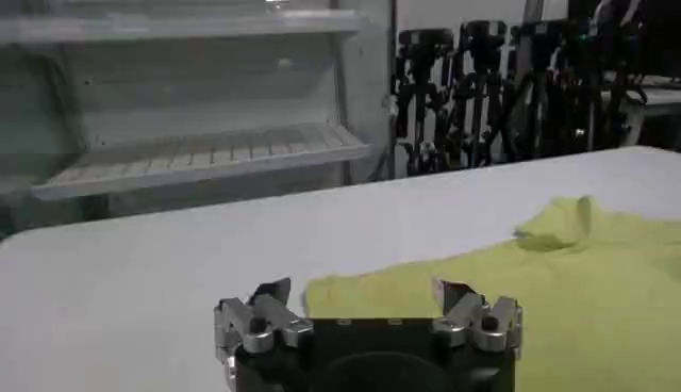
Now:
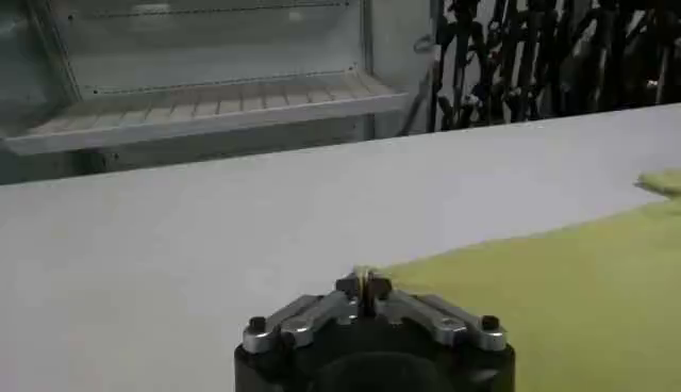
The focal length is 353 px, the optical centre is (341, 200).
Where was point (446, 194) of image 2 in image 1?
[376, 227]
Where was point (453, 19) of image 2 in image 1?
[412, 81]
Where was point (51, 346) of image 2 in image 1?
[117, 323]
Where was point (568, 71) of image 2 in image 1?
[516, 119]
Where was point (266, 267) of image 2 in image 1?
[249, 277]
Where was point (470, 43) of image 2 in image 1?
[427, 100]
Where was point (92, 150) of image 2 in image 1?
[99, 195]
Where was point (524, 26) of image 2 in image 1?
[472, 85]
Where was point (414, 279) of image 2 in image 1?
[342, 281]
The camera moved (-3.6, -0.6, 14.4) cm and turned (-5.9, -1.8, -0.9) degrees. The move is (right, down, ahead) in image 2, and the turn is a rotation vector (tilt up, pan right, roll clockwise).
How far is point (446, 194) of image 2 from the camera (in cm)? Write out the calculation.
In image 1: (376, 227)
Lens distortion: small
With the camera's turn undone = (376, 227) rotated by (5.9, 1.8, 0.9) degrees = (387, 191)
Shift in x = 387 - 446 = -59 px
Pixels from centre = 387 - 341 = 46 px
Depth = (focal length × move right - pixels from centre × move ahead) / shift = (353 × (-3.6) - 46 × 14.4) / (-59) = (-1270.8 - 662.4) / (-59) = -1933.2 / (-59) = 32.8 cm
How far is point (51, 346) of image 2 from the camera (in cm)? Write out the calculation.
In image 1: (117, 323)
Lens distortion: small
With the camera's turn undone = (117, 323) rotated by (5.9, 1.8, 0.9) degrees = (137, 278)
Shift in x = 137 - 51 = 86 px
Pixels from centre = 137 - 341 = -204 px
Depth = (focal length × move right - pixels from centre × move ahead) / shift = (353 × (-3.6) - (-204) × 14.4) / 86 = (-1270.8 - (-2937.6)) / 86 = 1666.8 / 86 = 19.4 cm
